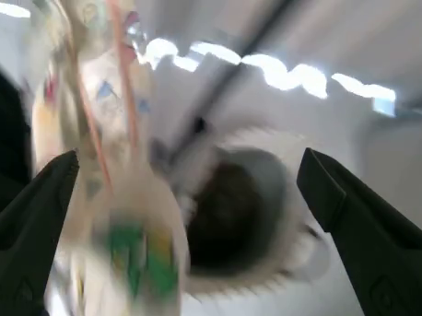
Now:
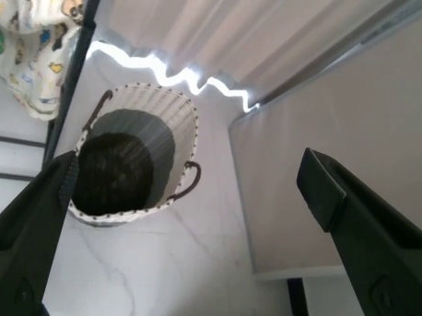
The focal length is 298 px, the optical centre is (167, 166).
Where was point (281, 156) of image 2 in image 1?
out of view
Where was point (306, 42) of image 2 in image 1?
out of view
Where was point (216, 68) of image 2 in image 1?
[347, 64]
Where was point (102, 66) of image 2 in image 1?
[207, 73]
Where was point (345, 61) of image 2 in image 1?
out of view
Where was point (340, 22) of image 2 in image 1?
out of view
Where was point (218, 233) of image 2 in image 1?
[329, 268]
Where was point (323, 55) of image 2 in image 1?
out of view
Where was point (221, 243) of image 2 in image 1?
[331, 280]
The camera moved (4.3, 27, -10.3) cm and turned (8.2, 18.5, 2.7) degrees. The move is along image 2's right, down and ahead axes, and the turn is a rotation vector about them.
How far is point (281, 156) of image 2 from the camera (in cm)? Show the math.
Same point in image 1: out of view, so can't triangulate
Depth by eye ≈ 140.0 cm
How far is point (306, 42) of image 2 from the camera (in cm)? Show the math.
Same point in image 1: out of view, so can't triangulate
Depth by eye ≈ 144.8 cm
